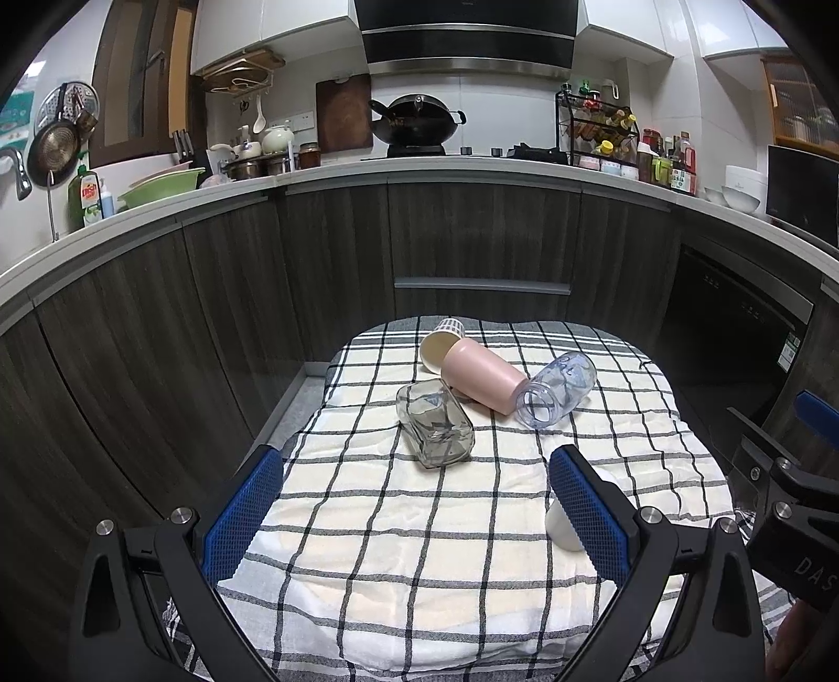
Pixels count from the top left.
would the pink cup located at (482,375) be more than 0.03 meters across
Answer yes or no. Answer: yes
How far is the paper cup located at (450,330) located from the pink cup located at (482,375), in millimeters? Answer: About 100 millimeters, straight-line.
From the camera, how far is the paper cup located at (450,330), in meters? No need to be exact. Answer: Around 0.48 meters.
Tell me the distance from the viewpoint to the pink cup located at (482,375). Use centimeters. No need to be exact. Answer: The depth is 42 centimeters.
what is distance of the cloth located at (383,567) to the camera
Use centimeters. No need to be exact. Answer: Maybe 25 centimeters.
